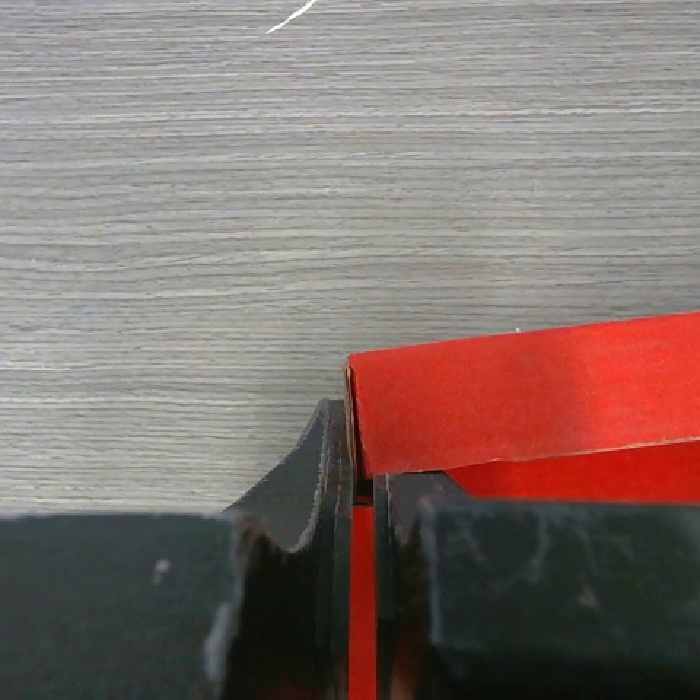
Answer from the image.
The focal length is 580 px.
how far to the white scrap @ (277, 25) from the fingertips
Answer in cm. Reply in plain English.
Straight-line range from the fingertips to the white scrap @ (277, 25): 15.9 centimeters.
